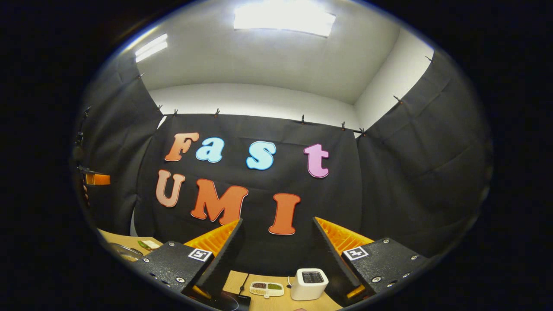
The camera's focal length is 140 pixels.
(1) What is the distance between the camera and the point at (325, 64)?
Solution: Approx. 142.8 cm.
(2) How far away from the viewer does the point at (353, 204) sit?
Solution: Approx. 79.0 cm.
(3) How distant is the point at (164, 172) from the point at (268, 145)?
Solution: Approx. 87.8 cm.
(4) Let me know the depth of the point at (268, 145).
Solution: Approx. 95.5 cm.
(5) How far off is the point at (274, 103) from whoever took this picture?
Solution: Approx. 190.7 cm.
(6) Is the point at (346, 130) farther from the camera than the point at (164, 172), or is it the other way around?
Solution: The point at (346, 130).
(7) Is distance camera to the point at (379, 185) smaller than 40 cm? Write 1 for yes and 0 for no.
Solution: 0
